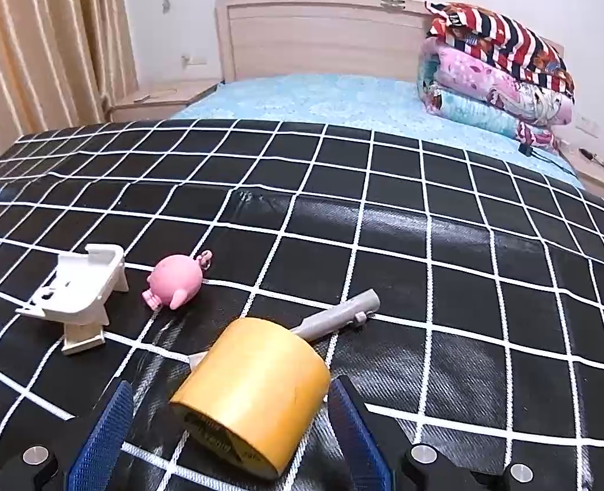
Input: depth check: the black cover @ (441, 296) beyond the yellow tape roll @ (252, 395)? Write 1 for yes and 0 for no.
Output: 1
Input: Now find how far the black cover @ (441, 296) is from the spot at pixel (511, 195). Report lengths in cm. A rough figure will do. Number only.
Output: 16
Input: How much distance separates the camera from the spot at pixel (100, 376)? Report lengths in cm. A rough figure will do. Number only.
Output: 15
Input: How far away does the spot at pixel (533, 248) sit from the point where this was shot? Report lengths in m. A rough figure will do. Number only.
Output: 0.23
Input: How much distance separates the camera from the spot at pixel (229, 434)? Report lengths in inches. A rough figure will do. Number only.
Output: 4
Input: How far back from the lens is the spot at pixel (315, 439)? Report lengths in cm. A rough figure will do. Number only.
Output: 13
